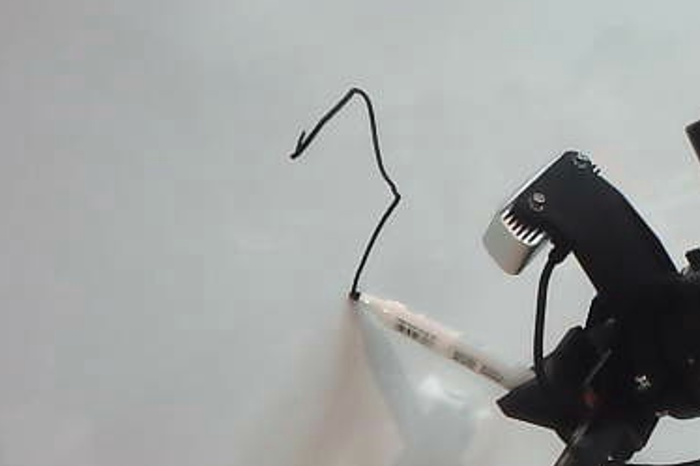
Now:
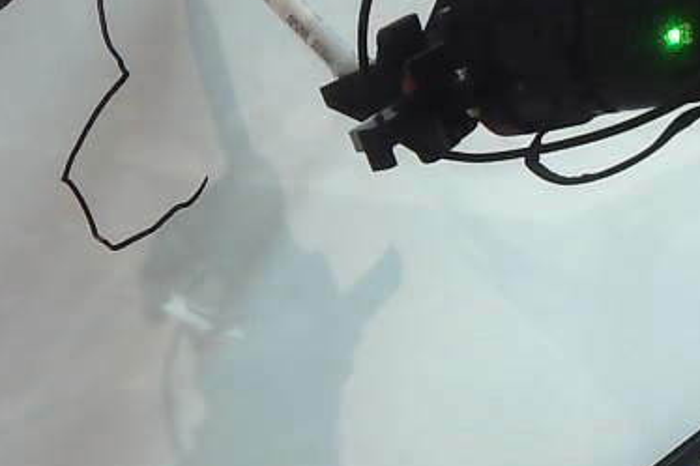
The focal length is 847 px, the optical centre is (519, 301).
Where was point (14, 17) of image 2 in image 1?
[308, 160]
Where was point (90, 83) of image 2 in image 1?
[369, 207]
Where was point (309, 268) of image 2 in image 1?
hidden
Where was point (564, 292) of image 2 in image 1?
out of view
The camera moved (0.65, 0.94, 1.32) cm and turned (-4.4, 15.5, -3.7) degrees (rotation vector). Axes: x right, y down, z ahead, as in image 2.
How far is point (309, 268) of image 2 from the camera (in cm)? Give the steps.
Same point in image 1: hidden, so can't triangulate
Depth by eye ≈ 51.1 cm
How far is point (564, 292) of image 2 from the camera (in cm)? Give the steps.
Same point in image 1: out of view, so can't triangulate
Depth by eye ≈ 68.2 cm
